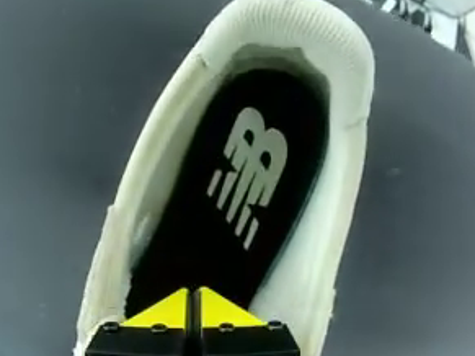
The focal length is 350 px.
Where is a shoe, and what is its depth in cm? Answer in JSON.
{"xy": [234, 204], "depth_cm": 14.9}
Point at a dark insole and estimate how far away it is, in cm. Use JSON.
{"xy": [252, 160], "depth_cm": 14.8}
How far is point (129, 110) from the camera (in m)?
0.195
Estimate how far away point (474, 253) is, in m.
0.183
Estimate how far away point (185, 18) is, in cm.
19.2
